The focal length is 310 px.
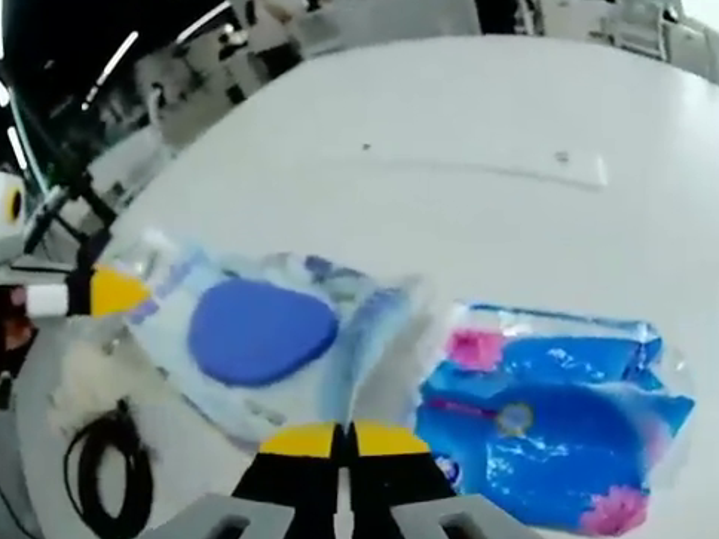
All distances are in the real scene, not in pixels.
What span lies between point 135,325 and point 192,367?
0.295ft

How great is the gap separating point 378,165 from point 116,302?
0.845 ft

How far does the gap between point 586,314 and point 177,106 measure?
199.01 inches

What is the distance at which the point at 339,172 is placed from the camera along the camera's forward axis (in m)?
0.304

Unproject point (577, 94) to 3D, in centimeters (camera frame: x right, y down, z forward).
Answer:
(29.3, -23.3, 29.4)

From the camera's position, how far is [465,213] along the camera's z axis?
0.219 m

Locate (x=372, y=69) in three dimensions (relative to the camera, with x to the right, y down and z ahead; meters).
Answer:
(0.032, -0.404, 0.542)

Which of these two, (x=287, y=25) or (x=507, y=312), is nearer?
(x=507, y=312)

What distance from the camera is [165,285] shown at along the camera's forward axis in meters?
0.253

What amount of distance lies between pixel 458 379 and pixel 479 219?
0.134 metres

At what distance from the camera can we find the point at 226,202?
1.134 ft

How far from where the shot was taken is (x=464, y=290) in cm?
18.0

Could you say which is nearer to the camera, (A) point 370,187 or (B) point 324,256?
(B) point 324,256

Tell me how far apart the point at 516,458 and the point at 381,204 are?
8.08 inches

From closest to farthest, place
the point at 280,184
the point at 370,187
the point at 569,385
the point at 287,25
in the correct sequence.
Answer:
the point at 569,385 < the point at 370,187 < the point at 280,184 < the point at 287,25

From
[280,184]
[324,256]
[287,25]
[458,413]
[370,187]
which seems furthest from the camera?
[287,25]

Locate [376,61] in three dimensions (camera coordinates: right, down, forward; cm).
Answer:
(4.5, -45.3, 57.7)

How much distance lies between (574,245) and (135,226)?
57.6cm

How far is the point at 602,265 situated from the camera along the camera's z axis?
0.157m

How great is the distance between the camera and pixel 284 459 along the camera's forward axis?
75 mm

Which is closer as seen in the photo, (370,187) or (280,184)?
(370,187)

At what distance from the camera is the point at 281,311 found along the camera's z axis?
19.7cm

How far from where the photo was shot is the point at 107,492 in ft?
0.464
